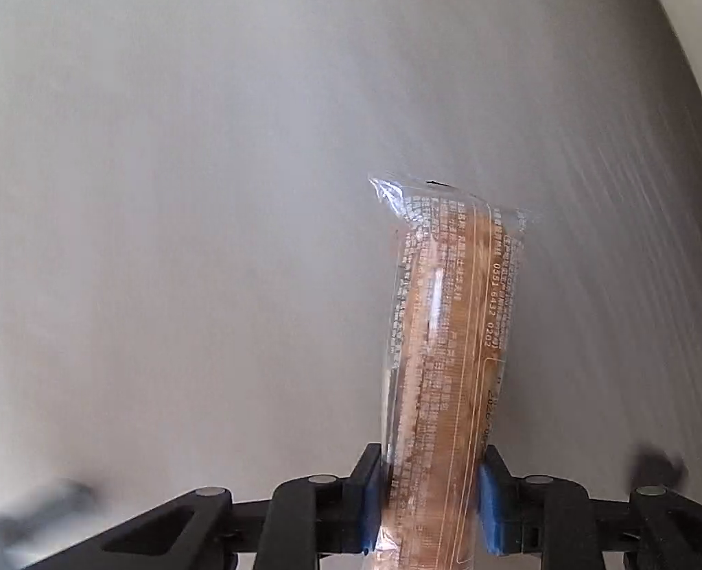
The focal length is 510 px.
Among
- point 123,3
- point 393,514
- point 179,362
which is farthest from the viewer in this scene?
point 123,3

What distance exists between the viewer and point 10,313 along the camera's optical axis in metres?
0.21

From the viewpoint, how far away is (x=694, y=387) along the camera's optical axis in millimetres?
167

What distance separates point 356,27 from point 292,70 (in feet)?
0.11

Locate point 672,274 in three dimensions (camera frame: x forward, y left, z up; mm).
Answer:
(172, -125, 7)

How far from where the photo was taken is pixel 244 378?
0.19 meters

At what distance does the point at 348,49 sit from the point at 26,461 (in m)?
0.24

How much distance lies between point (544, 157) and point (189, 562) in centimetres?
17.9

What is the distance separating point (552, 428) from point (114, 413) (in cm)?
18.0

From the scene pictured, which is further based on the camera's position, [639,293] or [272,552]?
[639,293]

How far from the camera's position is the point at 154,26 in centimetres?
21.8

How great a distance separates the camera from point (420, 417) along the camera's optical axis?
4.78 inches

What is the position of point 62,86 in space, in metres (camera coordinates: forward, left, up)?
(0.223, 0.154, 0.105)

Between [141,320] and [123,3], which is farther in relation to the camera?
[123,3]

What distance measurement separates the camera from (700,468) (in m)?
0.16

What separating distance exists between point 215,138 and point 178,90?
35 millimetres

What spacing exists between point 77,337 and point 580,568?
0.22 m

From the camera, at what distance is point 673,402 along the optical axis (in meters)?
0.17

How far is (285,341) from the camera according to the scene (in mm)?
191

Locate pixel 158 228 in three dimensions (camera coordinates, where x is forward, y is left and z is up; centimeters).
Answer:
(20.5, 8.1, 2.5)

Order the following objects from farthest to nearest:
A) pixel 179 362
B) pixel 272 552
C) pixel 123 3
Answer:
pixel 123 3 → pixel 179 362 → pixel 272 552

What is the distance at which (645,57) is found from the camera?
18.1 cm

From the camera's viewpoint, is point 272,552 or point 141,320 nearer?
point 272,552
